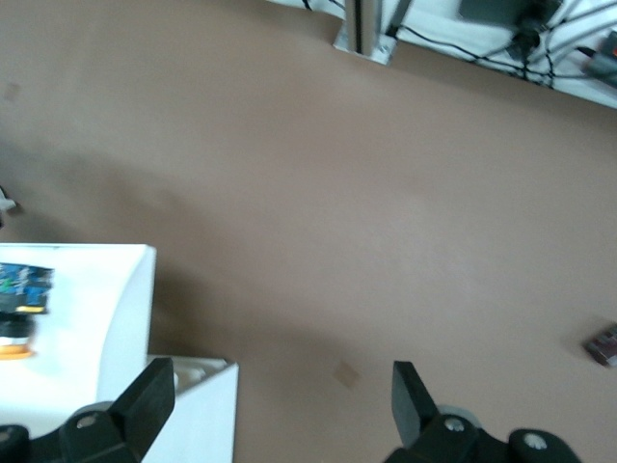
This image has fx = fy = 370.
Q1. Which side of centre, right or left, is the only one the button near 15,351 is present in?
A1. Left.

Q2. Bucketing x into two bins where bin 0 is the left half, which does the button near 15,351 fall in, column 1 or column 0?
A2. Column 0.

